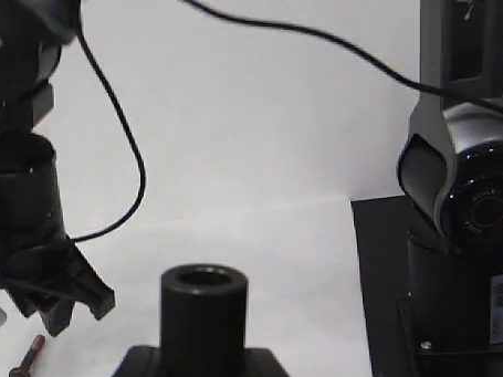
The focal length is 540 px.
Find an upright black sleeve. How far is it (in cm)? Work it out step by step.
Position in the image: (203, 314)
Opposite edges: (159, 352), (244, 358)
Span in the image = √((244 − 159)² + (358 − 352)²) = 85 px
Physical span ≈ 1.7 cm
Depth = focal length × physical span / span in the image = 540 × 1.7 / 85 = 10.8 cm
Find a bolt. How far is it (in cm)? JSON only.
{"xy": [28, 362], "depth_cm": 52.2}
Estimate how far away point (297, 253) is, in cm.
60.8
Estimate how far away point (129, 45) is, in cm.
63.2
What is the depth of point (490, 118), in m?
0.33
